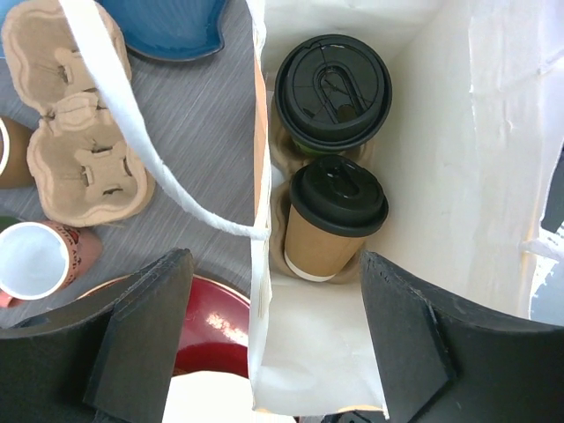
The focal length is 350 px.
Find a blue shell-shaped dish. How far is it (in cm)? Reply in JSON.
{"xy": [163, 30], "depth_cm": 36.4}
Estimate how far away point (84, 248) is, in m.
0.333
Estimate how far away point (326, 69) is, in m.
0.250
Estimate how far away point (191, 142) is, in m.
0.391
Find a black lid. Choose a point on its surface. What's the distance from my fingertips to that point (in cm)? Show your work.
Where the fingertips would meet: pixel (275, 255), depth ≈ 14.9 cm
Black lid: pixel (337, 196), depth ≈ 28.3 cm
Ahead = object depth - fingertip depth = 28.3 - 14.9 = 13.4 cm
Right of the fingertips ≈ 4.8 cm
Down from the fingertips ≈ -3.2 cm
Distance = sqrt(ahead^2 + right^2 + down^2) = sqrt(13.4^2 + 4.8^2 + (-3.2)^2) = 14.6 cm
